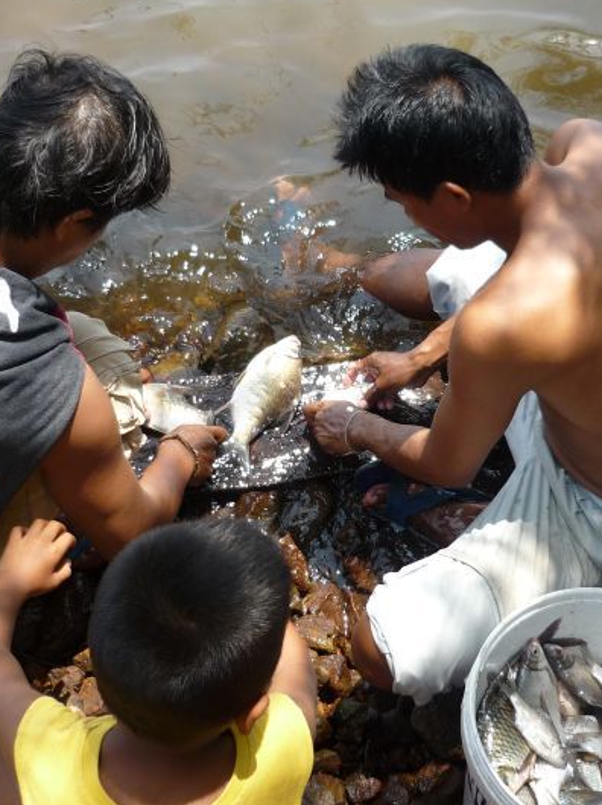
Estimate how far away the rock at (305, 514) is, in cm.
419.5
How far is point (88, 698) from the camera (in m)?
3.582
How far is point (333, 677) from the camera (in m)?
3.680
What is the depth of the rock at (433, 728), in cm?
350.8
